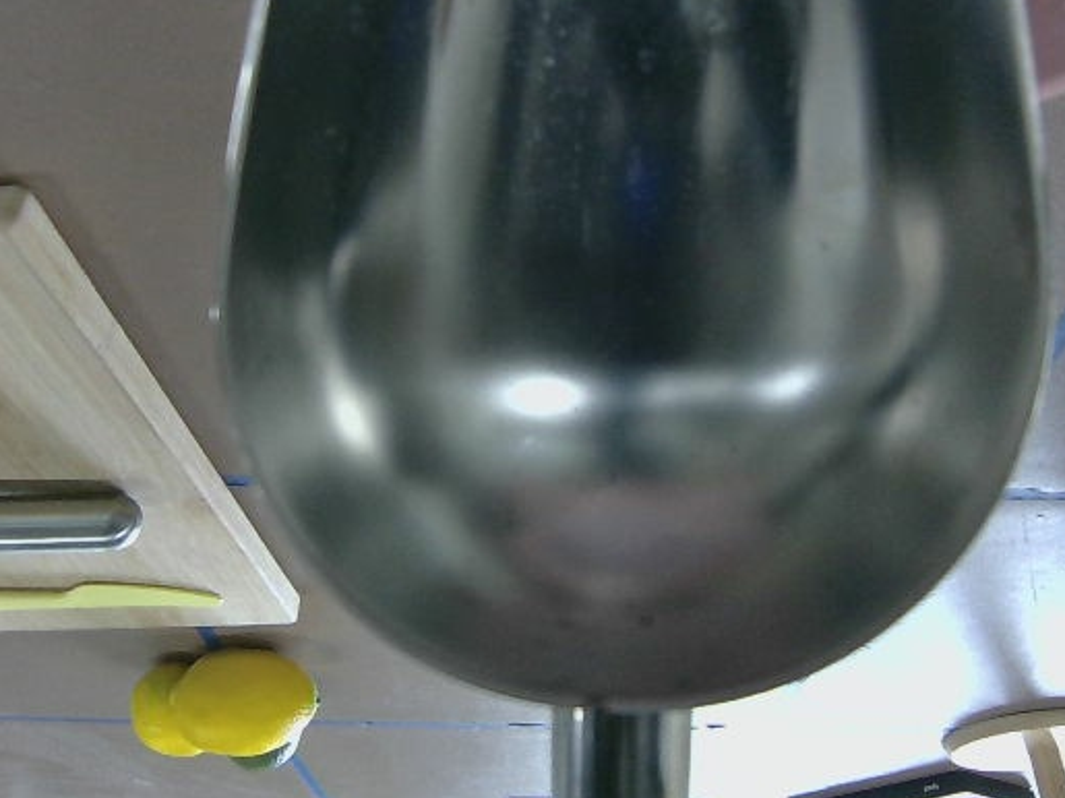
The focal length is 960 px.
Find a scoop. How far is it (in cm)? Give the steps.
Location: (633, 319)
Edges: (230, 280), (1041, 280)
Apparent size = 1041 − 230 = 811 px
True size ≈ 8.7 cm
Depth = focal length × true size ÷ apparent size = 960 × 8.7 ÷ 811 = 10.3 cm
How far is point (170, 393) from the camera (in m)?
0.389
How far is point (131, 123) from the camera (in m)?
0.276
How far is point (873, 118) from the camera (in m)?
0.103
